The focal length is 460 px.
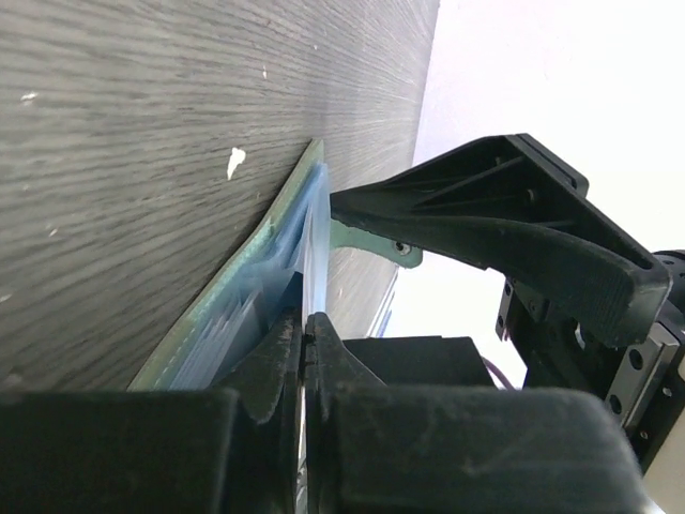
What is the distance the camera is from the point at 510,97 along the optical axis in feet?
1.934

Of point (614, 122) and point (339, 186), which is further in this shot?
point (614, 122)

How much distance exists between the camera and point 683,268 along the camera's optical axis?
0.584 ft

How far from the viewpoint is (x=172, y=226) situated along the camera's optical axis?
0.096 m

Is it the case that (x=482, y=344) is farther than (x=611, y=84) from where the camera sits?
Yes

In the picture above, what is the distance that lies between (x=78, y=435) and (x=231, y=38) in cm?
9.8

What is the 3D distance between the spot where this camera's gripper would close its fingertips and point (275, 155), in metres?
0.051

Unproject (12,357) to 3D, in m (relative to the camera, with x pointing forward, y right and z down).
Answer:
(0.062, -0.047, 0.014)

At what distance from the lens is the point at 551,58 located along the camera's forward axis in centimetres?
56.7

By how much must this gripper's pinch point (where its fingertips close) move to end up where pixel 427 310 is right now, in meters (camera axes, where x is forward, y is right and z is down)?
(0.557, 0.140, 0.061)

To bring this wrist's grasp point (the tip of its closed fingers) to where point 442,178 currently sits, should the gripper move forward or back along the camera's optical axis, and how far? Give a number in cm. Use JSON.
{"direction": "forward", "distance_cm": 4.9}

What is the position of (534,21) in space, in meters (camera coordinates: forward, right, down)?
(0.559, 0.224, -0.276)

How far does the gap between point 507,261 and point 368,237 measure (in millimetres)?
74

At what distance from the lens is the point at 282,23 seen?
13.1cm

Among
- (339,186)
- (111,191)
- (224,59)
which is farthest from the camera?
(339,186)

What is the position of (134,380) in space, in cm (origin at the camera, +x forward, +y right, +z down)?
(9.2, -4.3, 2.5)

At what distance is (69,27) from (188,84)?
3.2 centimetres

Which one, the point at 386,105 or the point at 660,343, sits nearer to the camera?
the point at 660,343

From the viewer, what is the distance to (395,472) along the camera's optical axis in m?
0.031

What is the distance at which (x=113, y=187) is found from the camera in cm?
7.6

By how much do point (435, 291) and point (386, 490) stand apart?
2.228 feet

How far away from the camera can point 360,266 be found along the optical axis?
35.8cm

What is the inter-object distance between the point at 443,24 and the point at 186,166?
1.876 feet

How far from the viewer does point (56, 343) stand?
69 millimetres

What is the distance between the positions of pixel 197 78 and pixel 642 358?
0.142 metres

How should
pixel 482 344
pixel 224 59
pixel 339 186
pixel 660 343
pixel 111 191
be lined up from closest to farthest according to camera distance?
1. pixel 111 191
2. pixel 224 59
3. pixel 660 343
4. pixel 339 186
5. pixel 482 344

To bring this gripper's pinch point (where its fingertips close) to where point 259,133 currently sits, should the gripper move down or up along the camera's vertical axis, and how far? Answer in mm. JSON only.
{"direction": "up", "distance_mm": 54}
